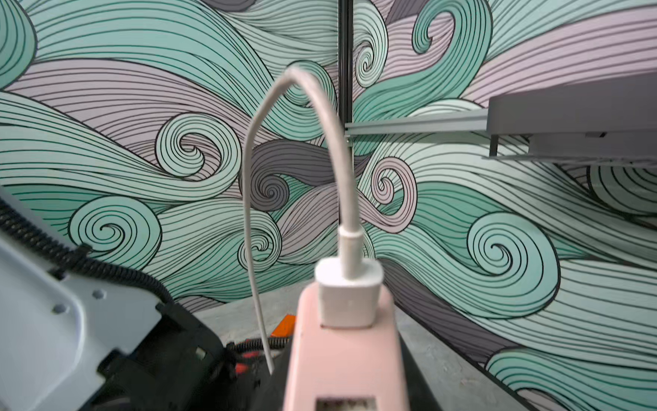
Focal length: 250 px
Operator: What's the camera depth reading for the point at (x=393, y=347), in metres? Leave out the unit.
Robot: 0.063
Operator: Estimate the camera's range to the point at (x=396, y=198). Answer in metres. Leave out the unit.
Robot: 0.587
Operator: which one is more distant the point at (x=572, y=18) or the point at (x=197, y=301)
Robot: point at (x=197, y=301)
